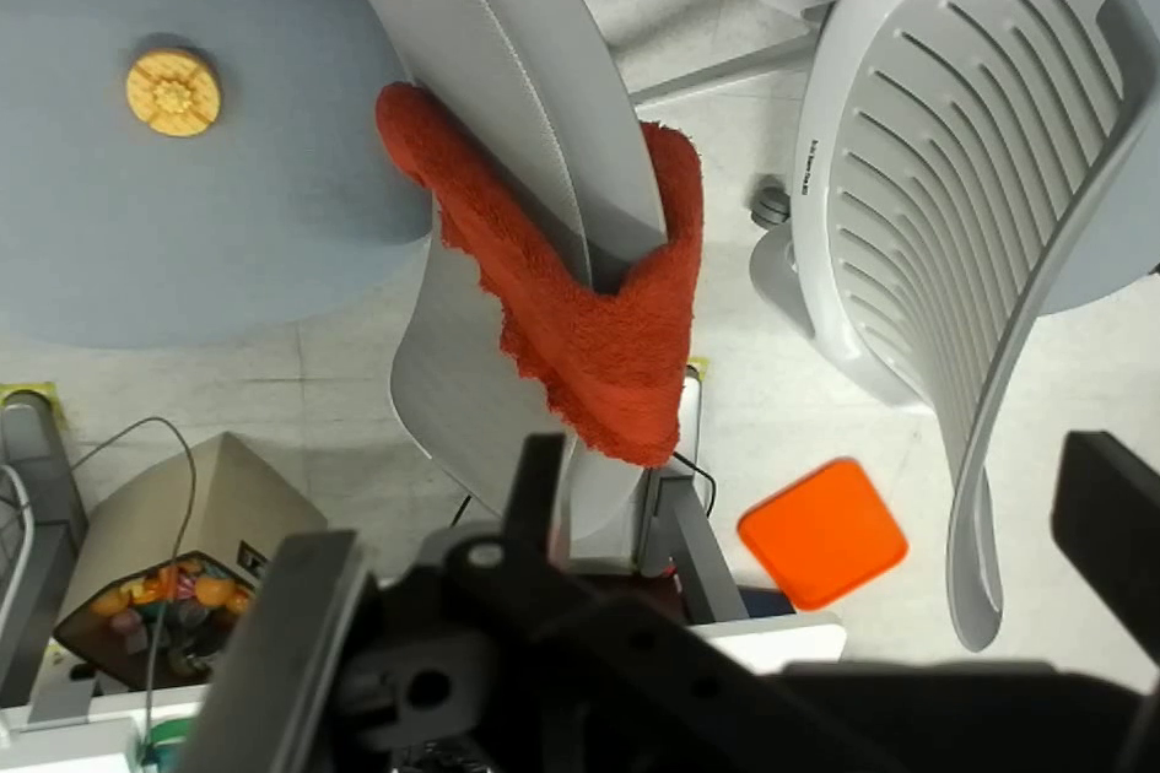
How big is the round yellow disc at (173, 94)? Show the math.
Actual span ≈ 7.4 cm
Endpoints: (173, 47), (173, 136)
Span in pixels = 136 − 47 = 89 px
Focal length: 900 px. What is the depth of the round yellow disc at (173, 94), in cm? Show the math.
Distance from the camera = focal length × actual span / span in pixels = 900 × 7.4 / 89 = 74.8 cm
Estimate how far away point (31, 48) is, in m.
0.732
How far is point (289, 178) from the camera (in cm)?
84.4
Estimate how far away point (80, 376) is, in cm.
138.3
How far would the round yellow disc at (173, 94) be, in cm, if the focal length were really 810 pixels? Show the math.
Distance from the camera = focal length × actual span / span in pixels = 810 × 7.4 / 89 = 67.3 cm
